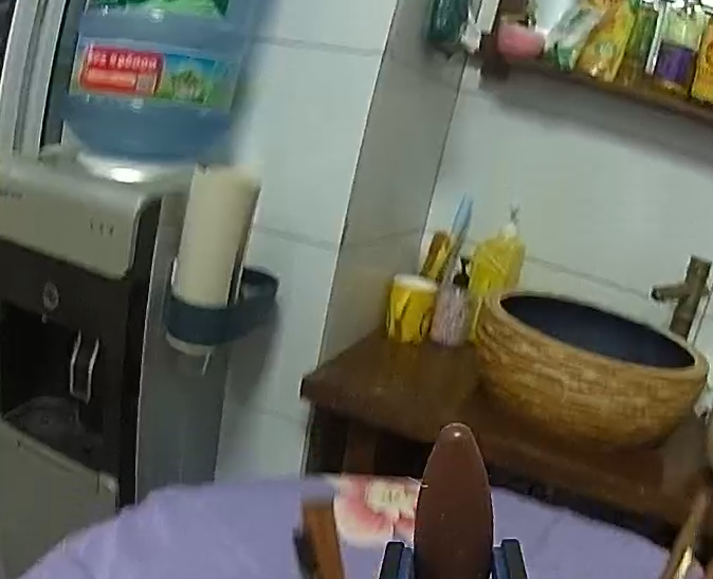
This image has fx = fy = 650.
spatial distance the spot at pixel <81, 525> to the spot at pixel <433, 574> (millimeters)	964
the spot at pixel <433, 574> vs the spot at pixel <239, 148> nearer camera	spot at pixel <433, 574>
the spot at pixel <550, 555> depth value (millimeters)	603
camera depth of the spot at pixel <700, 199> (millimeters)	1110
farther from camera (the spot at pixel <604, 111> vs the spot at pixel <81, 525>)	spot at pixel <604, 111>
